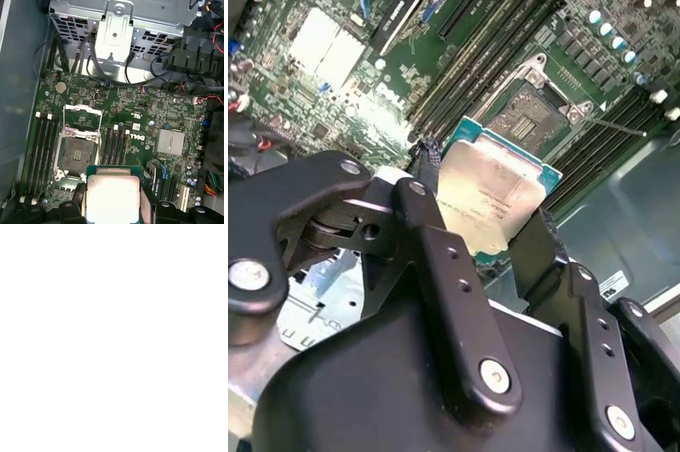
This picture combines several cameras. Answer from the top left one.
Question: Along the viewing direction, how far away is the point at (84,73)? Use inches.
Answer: 14 inches

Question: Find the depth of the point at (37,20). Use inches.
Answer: 11 inches

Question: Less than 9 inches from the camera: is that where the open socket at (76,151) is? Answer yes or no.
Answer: no

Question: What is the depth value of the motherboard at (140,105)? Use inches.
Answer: 13 inches

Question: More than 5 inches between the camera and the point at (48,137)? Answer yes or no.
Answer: yes

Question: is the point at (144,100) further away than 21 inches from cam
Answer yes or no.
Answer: no

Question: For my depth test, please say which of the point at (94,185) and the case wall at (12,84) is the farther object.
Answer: the case wall at (12,84)

